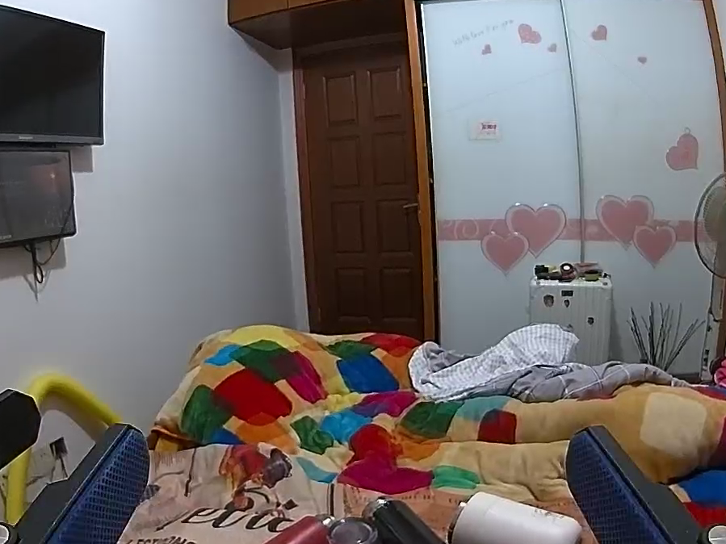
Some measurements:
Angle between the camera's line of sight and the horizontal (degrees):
11°
